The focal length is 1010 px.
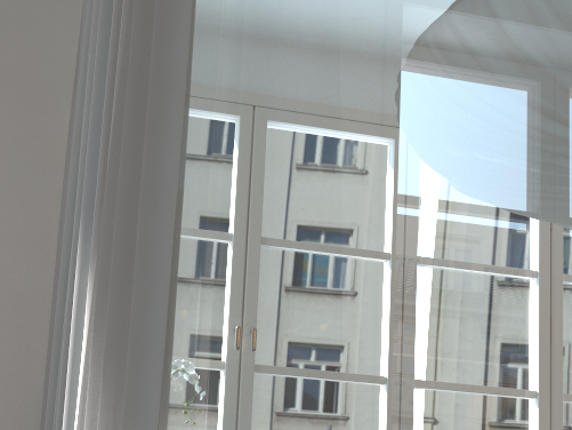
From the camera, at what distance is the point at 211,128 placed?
4.71 ft

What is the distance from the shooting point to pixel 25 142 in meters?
3.02

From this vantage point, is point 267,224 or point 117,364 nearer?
point 267,224

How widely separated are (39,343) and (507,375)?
2484 mm

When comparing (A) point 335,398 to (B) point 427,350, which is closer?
(B) point 427,350

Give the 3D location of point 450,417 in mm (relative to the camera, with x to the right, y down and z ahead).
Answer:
(98, 120, 595)

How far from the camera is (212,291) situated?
1295mm

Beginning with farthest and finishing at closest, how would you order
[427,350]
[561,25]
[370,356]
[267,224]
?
1. [267,224]
2. [370,356]
3. [427,350]
4. [561,25]

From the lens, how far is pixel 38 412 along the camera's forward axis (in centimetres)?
281

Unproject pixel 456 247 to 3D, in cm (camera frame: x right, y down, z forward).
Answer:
(10, 2, 62)

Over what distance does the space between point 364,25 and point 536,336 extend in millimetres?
399

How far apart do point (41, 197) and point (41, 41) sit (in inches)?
19.2

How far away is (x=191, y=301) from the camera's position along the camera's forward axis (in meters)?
1.43

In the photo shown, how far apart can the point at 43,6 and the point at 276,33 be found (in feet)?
7.20

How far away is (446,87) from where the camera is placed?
67 centimetres

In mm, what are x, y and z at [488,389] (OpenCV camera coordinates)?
(111, 96, 557)

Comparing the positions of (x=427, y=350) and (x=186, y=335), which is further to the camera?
(x=186, y=335)

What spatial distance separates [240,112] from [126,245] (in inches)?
8.6

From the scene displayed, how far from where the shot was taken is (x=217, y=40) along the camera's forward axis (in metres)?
1.47

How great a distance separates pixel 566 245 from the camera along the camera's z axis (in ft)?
1.65

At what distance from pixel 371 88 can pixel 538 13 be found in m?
0.25

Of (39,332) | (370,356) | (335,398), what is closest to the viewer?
(370,356)

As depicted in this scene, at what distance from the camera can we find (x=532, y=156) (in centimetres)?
55
